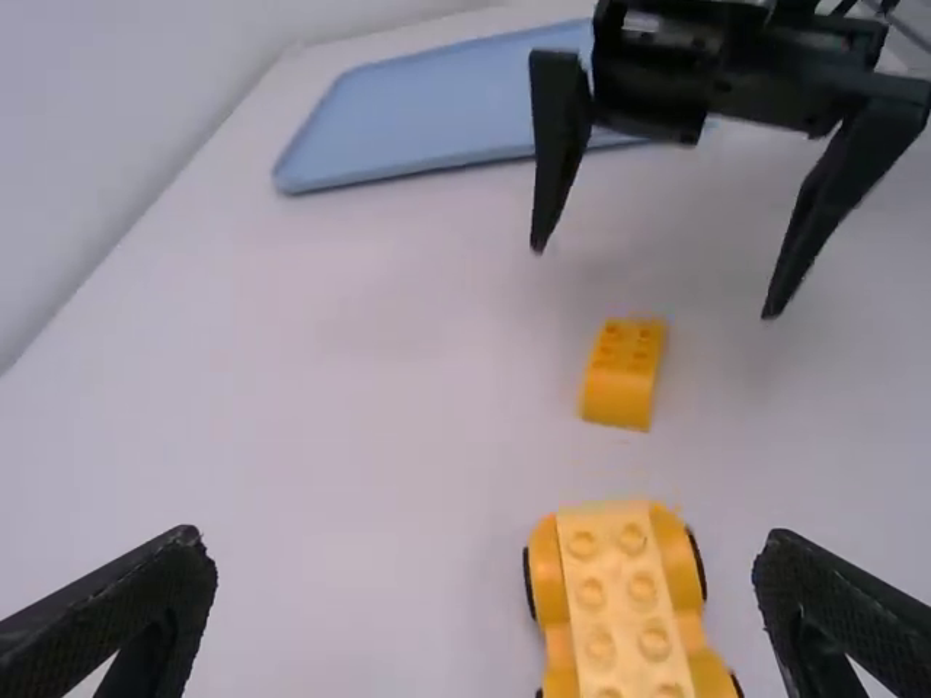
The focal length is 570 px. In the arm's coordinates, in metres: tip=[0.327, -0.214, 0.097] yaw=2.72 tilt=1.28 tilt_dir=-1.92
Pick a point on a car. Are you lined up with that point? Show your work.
Car: pixel (621, 604)
Spot straight below the gripper: below the image
Gap right in the image ≈ 0.020 m
Gap up in the image ≈ 0.030 m
Image right, in the arm's axes = (cos(yaw), sin(yaw)) = (cos(2.72), sin(2.72)) = (-0.912, 0.409)
Image up, in the arm's axes = (-sin(yaw), cos(yaw)) = (-0.409, -0.912)
Move = gap right × image right + gap up × image up = 0.020 × (-0.912, 0.409) + 0.030 × (-0.409, -0.912) = (-0.031, -0.019) m
Goal = tip + move = (0.327, -0.214) + (-0.031, -0.019) = (0.296, -0.233) m
Distance to move = √((-0.031)² + (-0.019)²) = 0.036 m
Lined up (within 0.02 m)? 0.036 ≥ 0.02, so no
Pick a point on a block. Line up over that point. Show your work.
Block: pixel (624, 377)
Spot straight below the gripper: below the image
Gap right in the image ≈ 0.039 m
Gap up in the image ≈ 0.137 m
Image right, in the arm's axes = (cos(yaw), sin(yaw)) = (cos(2.72), sin(2.72)) = (-0.912, 0.409)
Image up, in the arm's axes = (-sin(yaw), cos(yaw)) = (-0.409, -0.912)
Move = gap right × image right + gap up × image up = 0.039 × (-0.912, 0.409) + 0.137 × (-0.409, -0.912) = (-0.092, -0.109) m
Goal = tip + move = (0.327, -0.214) + (-0.092, -0.109) = (0.235, -0.323) m
Distance to move = √((-0.092)² + (-0.109)²) = 0.143 m
Lined up to begin with (within 0.02 m)? 0.143 ≥ 0.02, so no
